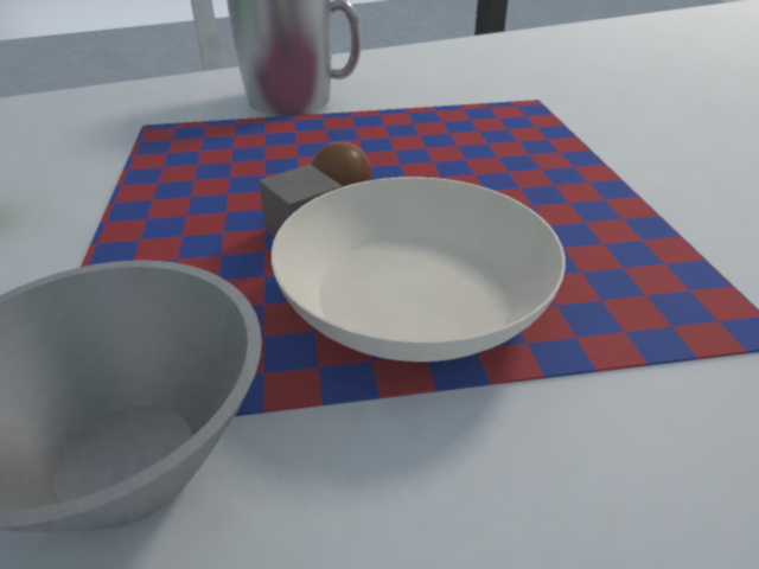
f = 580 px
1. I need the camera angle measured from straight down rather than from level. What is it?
About 52°
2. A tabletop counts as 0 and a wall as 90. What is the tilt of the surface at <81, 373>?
About 60°
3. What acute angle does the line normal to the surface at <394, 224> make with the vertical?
About 44°
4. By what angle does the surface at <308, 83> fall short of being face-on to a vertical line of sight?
About 84°
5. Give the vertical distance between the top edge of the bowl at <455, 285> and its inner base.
About 1.2 in
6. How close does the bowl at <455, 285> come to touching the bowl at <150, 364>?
About 1.2 in
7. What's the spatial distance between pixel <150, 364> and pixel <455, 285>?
About 6.4 in
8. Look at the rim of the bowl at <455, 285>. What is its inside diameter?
About 5.8 in
